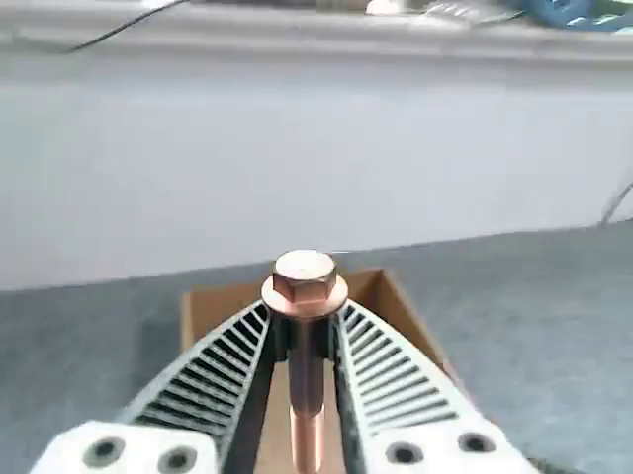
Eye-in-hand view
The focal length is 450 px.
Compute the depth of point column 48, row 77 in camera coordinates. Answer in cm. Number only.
38.6
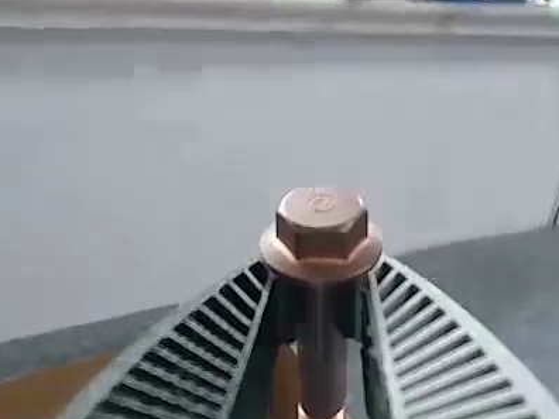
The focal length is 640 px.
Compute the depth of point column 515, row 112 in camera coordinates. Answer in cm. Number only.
62.4
